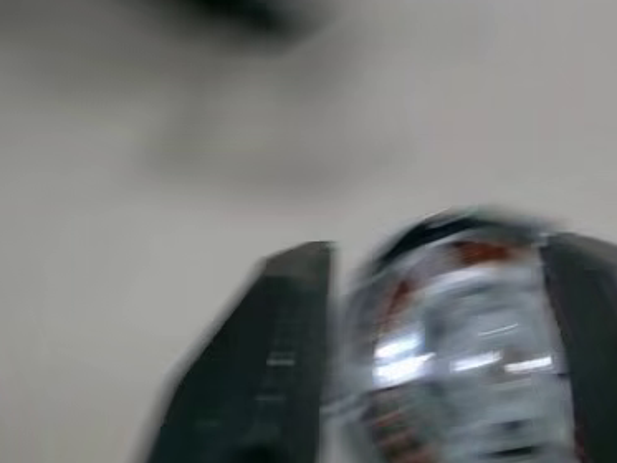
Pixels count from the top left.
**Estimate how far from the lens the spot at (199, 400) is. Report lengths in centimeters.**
6.7 centimeters.

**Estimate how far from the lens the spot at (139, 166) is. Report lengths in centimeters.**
21.2 centimeters.

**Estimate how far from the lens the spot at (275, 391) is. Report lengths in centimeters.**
6.6 centimeters.

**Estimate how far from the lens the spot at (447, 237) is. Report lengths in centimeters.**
18.6 centimeters.

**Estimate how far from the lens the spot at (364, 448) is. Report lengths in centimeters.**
17.6 centimeters.

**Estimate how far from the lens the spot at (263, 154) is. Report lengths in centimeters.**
21.8 centimeters.

